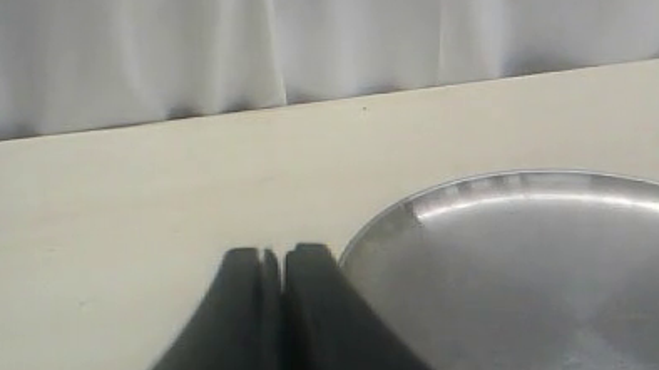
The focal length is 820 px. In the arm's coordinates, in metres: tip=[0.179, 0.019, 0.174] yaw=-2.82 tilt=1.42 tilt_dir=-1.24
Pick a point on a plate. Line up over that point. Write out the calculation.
Plate: at (579, 313)
Where the gripper would land: below the image
Gap right in the image ≈ 0.143 m
Gap up in the image ≈ 0.234 m
Image right, in the arm's axes = (cos(yaw), sin(yaw)) = (cos(-2.82), sin(-2.82)) = (-0.949, -0.316)
Image up, in the arm's axes = (-sin(yaw), cos(yaw)) = (0.316, -0.949)
Move = gap right × image right + gap up × image up = 0.143 × (-0.949, -0.316) + 0.234 × (0.316, -0.949) = (-0.062, -0.267) m
Goal = tip + move = (0.179, 0.019) + (-0.062, -0.267) = (0.117, -0.248) m
Distance to move = √((-0.062)² + (-0.267)²) = 0.274 m
Lined up already (within 0.02 m)? 0.274 ≥ 0.02, so no
